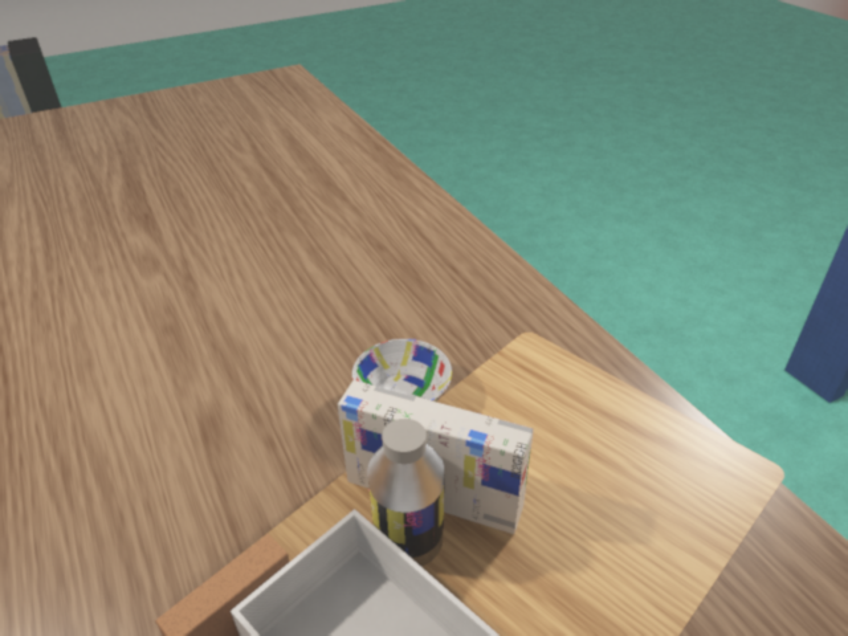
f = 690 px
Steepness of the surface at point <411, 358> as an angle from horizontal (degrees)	59 degrees
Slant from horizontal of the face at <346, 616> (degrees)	0 degrees
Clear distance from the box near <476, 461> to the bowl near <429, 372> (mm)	33mm
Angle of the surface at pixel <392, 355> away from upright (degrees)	29 degrees
